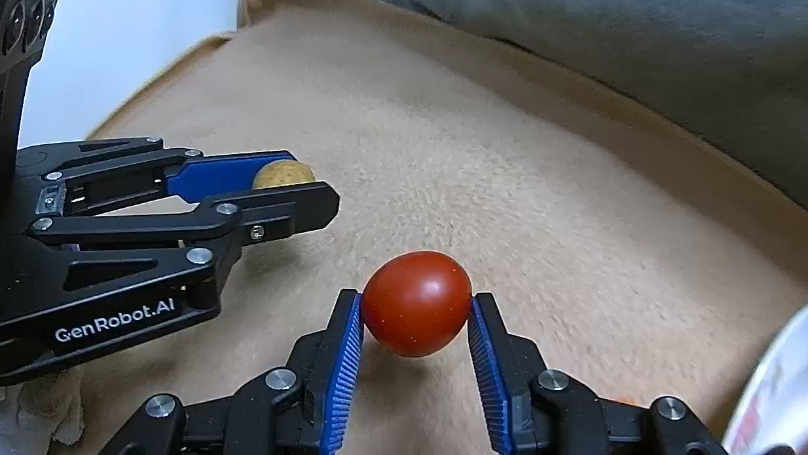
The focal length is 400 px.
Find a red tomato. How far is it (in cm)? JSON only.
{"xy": [417, 297], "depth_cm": 10.5}
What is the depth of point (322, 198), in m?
0.147
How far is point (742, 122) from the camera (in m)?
0.133
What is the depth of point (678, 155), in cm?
17.2
